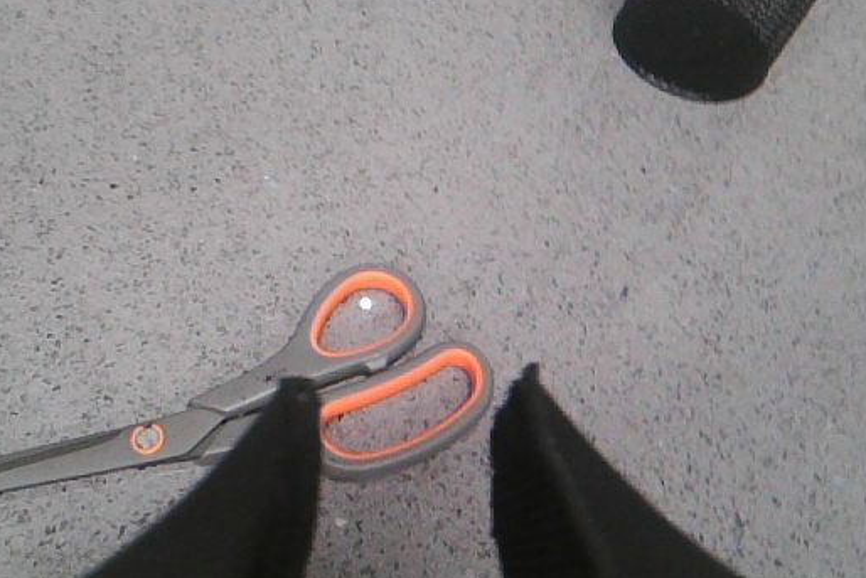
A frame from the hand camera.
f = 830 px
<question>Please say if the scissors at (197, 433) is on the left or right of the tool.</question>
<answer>Left.</answer>
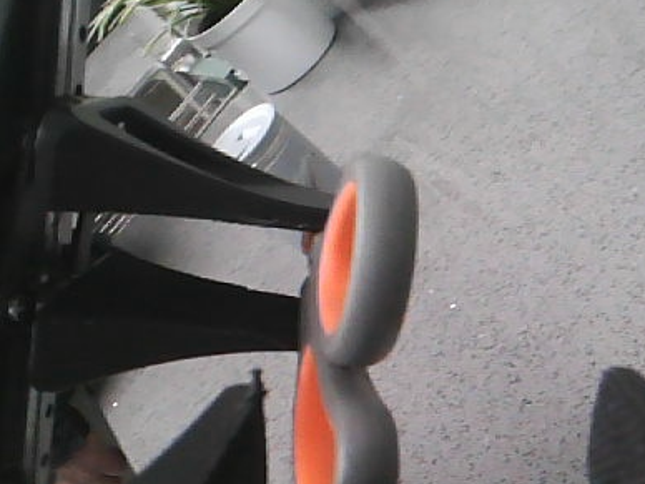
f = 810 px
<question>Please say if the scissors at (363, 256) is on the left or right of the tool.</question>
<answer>Left.</answer>
